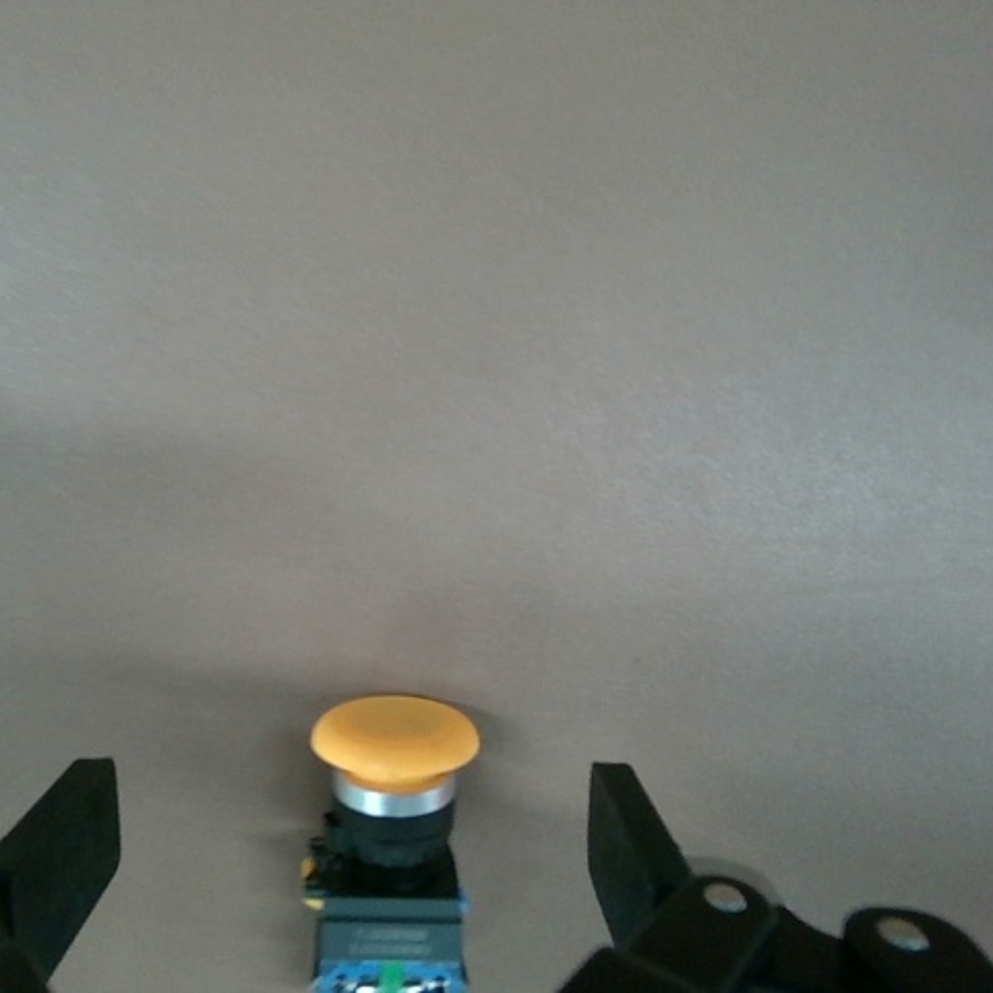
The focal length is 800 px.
the button at x=392, y=826 position wrt fingertips = right 0.8 centimetres / down 1.1 centimetres / forward 1.3 centimetres
